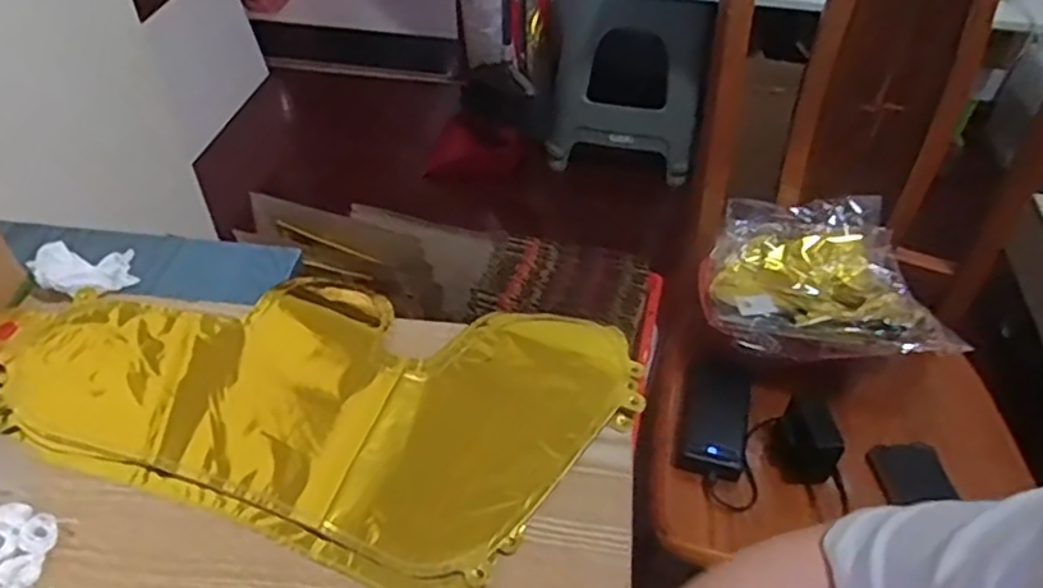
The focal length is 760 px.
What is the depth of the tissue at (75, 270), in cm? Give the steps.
Edge pixels: (26, 266), (140, 279)
True span ≈ 8.8 cm
Span in the image = √((140 − 26)² + (279 − 266)²) = 115 px
Depth = focal length × true span / span in the image = 760 × 8.8 / 115 = 58.2 cm
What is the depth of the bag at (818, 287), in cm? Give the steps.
Edge pixels: (728, 201), (971, 348)
True span ≈ 34.9 cm
Span in the image = √((971 − 728)² + (348 − 201)²) = 284 px
Depth = focal length × true span / span in the image = 760 × 34.9 / 284 = 93.4 cm
